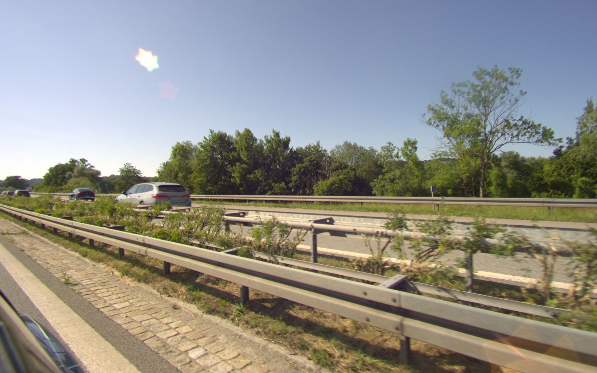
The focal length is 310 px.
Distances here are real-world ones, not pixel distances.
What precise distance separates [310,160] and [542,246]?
157ft

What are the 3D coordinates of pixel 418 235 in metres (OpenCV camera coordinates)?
(1.31, 0.51, 3.25)

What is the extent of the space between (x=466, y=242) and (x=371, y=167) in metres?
51.5

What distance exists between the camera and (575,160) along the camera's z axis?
2882 cm

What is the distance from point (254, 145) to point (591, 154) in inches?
1703

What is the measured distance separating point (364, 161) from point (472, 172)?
22.6 metres

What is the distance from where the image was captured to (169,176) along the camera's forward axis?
60.6 meters

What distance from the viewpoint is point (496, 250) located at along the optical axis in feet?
9.15

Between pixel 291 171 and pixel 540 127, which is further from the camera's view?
pixel 291 171

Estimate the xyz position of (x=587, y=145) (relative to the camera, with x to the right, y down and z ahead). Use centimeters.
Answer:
(2577, -343, 2724)

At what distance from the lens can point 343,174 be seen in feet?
147

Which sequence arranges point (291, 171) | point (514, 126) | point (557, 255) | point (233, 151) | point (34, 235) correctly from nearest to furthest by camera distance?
1. point (557, 255)
2. point (34, 235)
3. point (514, 126)
4. point (291, 171)
5. point (233, 151)

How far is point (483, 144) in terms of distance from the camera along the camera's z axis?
111 ft

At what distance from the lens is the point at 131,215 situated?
7.79 meters

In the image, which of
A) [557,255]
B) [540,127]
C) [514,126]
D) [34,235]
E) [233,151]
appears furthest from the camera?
[233,151]

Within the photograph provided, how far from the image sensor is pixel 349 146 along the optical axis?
5774 cm

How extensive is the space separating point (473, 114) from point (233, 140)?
38.6 meters

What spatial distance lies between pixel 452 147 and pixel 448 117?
342cm

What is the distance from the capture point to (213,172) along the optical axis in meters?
53.5

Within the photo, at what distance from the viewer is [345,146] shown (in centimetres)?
5834

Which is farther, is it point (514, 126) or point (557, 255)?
point (514, 126)

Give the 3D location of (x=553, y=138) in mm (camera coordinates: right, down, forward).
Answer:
(24253, -4240, 29048)

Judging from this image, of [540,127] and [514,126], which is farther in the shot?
[514,126]
